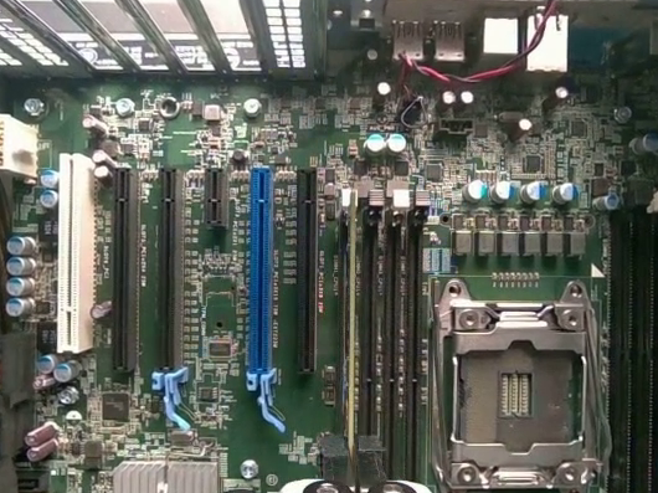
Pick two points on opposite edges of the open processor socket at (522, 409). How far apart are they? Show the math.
True size ≈ 8.4 cm
Endpoints: (519, 302), (525, 489)
Size in the image = √((525 − 519)² + (489 − 302)²) = 187 px
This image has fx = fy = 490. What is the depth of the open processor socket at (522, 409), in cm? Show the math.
Distance = focal length × true size / size in the image = 490 × 8.4 / 187 = 22.0 cm
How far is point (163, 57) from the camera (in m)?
0.207
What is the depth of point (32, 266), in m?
0.221
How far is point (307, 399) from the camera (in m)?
0.224
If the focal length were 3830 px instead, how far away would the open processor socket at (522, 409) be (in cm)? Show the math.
Distance = focal length × true size / size in the image = 3830 × 8.4 / 187 = 172.0 cm
